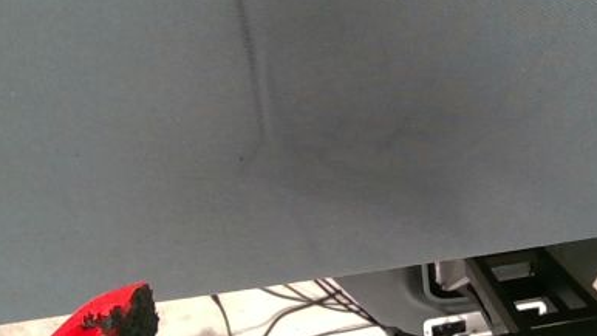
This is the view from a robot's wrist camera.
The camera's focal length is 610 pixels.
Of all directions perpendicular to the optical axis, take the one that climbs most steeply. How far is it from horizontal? about 27°
